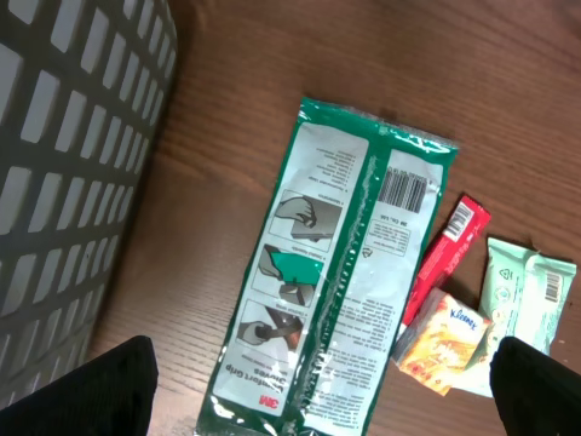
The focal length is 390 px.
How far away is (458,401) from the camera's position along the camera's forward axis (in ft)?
1.115

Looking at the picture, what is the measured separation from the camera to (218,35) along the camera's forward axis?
13.45 inches

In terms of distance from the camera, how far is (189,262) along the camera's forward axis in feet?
1.114

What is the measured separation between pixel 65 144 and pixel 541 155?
367 mm

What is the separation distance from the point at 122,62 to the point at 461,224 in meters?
0.277

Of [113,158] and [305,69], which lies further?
[305,69]

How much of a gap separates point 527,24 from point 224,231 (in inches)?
13.09

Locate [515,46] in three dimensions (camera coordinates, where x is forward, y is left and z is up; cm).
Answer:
(34.2, -20.6, 15.7)

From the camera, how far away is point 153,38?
240mm

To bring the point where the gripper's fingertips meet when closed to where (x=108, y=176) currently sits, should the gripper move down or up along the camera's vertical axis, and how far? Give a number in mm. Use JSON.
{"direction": "up", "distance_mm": 58}

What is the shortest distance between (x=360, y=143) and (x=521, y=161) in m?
0.153

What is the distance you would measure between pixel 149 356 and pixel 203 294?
0.806 feet

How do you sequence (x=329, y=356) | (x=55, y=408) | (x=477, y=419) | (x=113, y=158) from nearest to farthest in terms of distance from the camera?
(x=55, y=408) < (x=113, y=158) < (x=329, y=356) < (x=477, y=419)

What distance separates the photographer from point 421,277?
32.7 centimetres

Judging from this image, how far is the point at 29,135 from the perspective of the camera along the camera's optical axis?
0.149 m

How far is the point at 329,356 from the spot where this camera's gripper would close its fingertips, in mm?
239

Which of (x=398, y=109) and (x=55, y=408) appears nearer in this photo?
(x=55, y=408)

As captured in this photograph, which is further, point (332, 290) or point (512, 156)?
point (512, 156)

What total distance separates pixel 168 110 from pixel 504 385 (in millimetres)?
324

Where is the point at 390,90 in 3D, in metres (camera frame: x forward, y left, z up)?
(0.342, -0.088, 0.113)

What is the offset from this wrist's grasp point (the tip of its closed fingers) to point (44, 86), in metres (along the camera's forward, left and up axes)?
(0.054, 0.096, 0.081)

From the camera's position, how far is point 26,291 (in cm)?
18.1

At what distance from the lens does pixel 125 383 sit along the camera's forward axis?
0.281 feet

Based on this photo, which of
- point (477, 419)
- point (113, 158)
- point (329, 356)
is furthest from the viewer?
point (477, 419)

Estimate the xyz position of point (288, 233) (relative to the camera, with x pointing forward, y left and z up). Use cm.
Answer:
(32.3, 0.1, -1.2)

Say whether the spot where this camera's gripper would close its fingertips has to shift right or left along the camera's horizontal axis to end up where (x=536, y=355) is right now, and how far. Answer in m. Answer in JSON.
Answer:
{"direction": "right", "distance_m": 0.043}

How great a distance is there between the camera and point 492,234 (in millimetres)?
341
